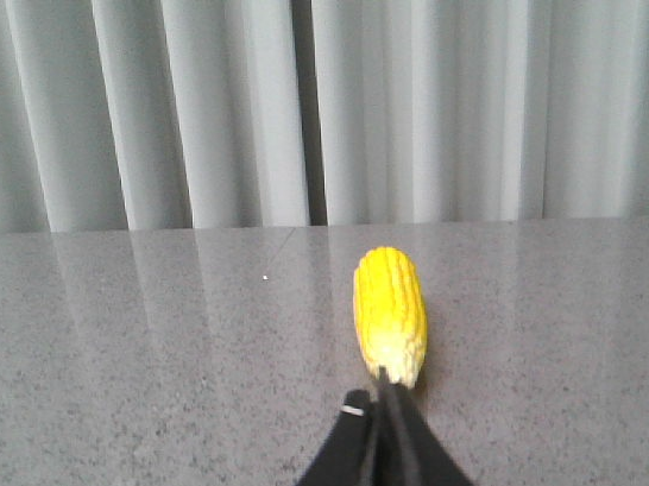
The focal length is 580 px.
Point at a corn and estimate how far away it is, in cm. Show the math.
Position in the image: (390, 313)
Endpoints: (354, 317), (427, 317)
Size in the image = 427 − 354 = 73 px
Physical size ≈ 4.7 cm
Depth = focal length × physical size ÷ size in the image = 580 × 4.7 ÷ 73 = 37.3 cm
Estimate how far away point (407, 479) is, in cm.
8.0
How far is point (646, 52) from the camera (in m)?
0.659
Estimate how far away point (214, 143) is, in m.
0.747
